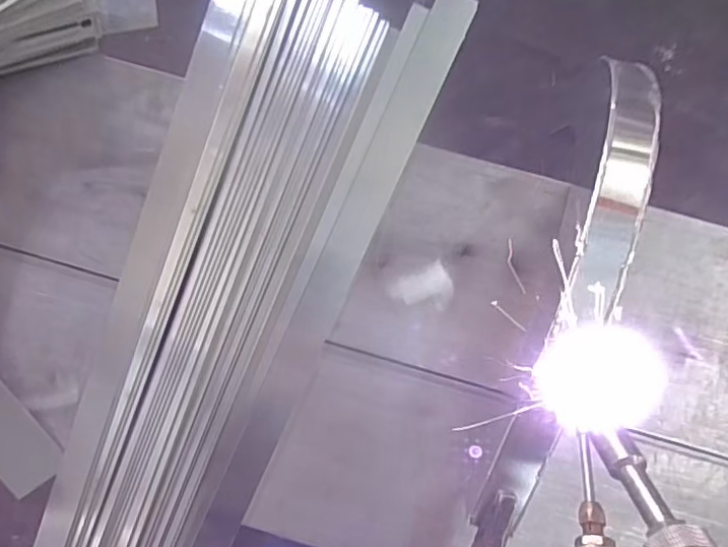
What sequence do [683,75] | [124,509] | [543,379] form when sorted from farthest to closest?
1. [683,75]
2. [124,509]
3. [543,379]

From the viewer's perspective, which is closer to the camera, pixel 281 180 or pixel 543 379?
pixel 543 379

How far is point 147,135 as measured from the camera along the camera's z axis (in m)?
0.413

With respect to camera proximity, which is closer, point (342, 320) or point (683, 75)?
point (342, 320)

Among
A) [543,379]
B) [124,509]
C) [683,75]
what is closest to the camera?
[543,379]

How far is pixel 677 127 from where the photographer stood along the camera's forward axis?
107.1 cm

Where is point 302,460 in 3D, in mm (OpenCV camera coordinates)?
(-47, 140, 406)

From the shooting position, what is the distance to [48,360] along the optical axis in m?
0.407

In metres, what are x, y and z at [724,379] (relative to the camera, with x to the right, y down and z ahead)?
(0.247, 0.076, 0.409)

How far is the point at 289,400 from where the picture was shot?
0.406 metres

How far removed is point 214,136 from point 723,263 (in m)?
0.359

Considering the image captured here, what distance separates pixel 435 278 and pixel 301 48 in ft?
0.593

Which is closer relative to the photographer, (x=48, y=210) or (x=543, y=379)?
(x=543, y=379)

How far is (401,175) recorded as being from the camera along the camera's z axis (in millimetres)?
413

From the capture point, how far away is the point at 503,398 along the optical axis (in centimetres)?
39.5

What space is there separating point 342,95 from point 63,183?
21.2cm

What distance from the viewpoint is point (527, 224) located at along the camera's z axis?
1.324 feet

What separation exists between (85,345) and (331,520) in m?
0.225

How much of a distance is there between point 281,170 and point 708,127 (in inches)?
37.12

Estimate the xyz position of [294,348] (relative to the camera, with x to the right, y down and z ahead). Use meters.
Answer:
(-0.051, 0.056, 0.406)

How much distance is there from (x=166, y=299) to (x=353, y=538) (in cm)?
22.4

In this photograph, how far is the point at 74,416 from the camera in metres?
0.401

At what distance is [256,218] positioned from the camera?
402 mm
